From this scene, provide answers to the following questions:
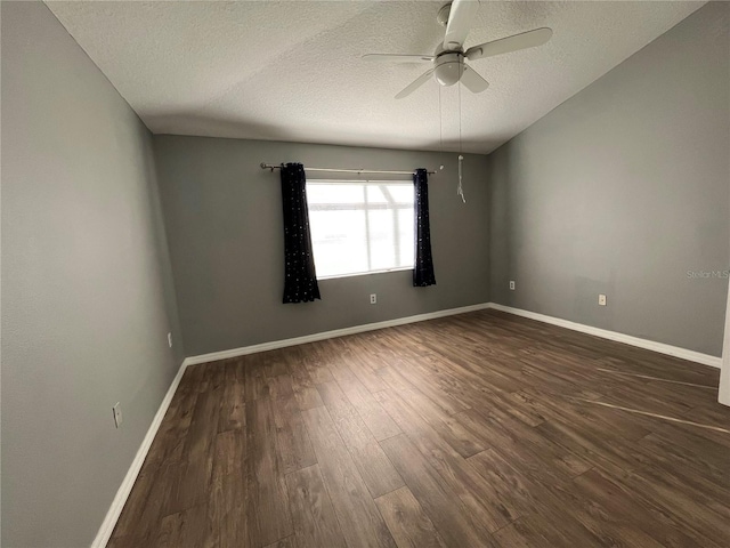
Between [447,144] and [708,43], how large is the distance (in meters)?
2.09

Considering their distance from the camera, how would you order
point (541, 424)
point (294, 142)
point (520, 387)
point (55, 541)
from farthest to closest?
point (294, 142)
point (520, 387)
point (541, 424)
point (55, 541)

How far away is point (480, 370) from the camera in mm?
2375

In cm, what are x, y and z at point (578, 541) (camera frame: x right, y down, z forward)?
(78, 98, 103)

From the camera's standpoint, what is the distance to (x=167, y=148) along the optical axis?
2609mm

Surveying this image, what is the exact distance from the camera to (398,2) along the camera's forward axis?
162 centimetres

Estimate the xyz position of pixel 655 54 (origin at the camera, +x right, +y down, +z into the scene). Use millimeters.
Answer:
(2368, -1791, 2287)

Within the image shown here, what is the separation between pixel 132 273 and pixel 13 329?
1071 millimetres

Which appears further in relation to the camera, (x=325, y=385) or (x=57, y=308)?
(x=325, y=385)

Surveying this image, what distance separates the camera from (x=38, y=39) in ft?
3.60

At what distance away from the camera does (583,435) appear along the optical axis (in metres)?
1.56

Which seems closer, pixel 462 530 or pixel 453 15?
pixel 462 530

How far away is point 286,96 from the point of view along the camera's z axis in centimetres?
226

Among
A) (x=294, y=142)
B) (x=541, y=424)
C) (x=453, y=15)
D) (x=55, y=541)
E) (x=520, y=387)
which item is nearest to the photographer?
(x=55, y=541)

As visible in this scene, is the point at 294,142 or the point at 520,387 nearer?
the point at 520,387

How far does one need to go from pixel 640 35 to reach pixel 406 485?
3597mm

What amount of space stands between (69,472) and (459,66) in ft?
8.49

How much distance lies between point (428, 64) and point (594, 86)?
185cm

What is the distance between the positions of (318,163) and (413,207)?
51.8 inches

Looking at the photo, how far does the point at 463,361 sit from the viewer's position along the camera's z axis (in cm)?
256

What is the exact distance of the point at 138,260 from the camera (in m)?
1.91

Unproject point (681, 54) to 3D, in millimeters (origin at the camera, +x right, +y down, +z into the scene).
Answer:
(2434, -1689, 2156)

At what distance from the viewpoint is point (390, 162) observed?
11.4 feet
